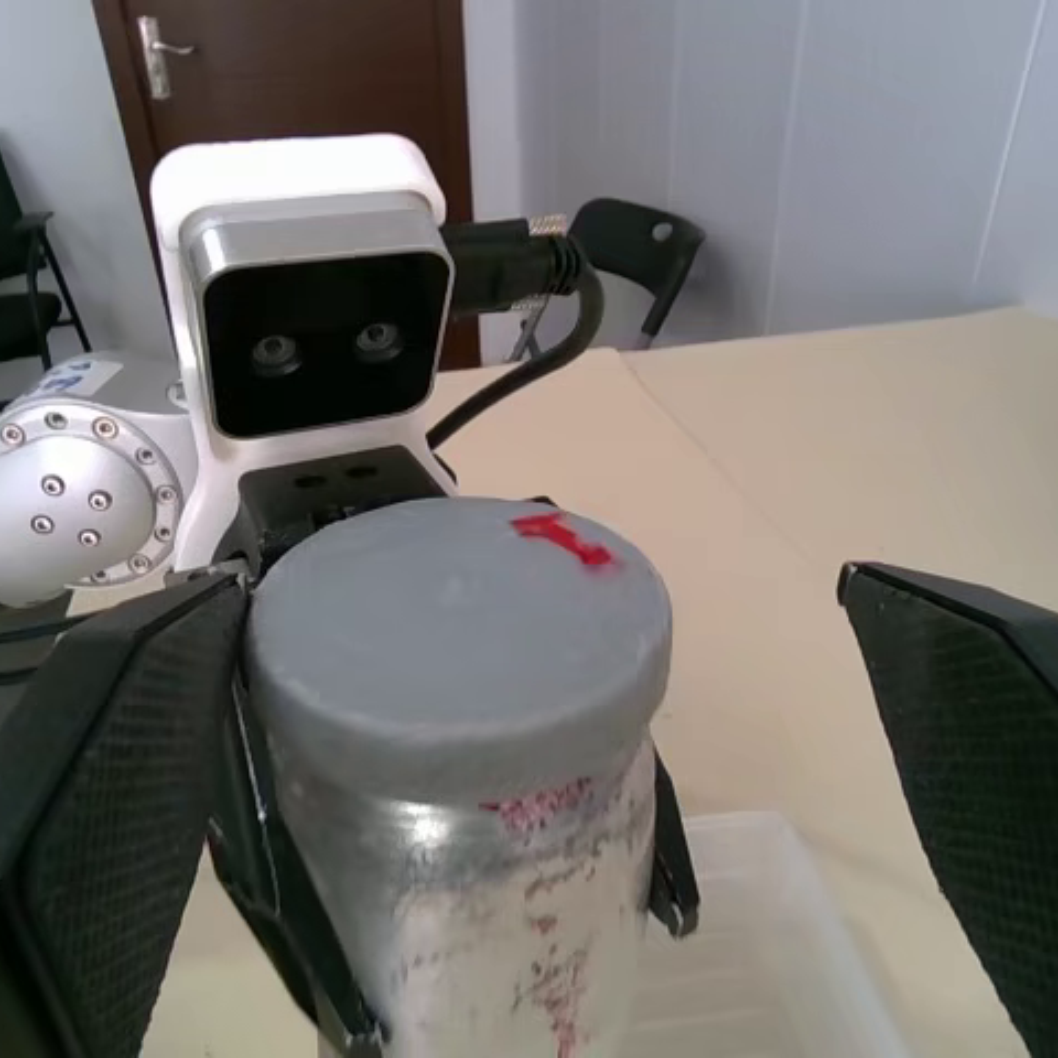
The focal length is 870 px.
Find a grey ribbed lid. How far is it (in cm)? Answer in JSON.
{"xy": [455, 655], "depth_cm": 9.1}
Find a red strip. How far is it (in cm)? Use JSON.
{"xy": [547, 527], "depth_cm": 11.3}
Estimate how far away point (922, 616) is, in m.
0.09
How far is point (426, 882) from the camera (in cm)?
9.1
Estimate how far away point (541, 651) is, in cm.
9.1
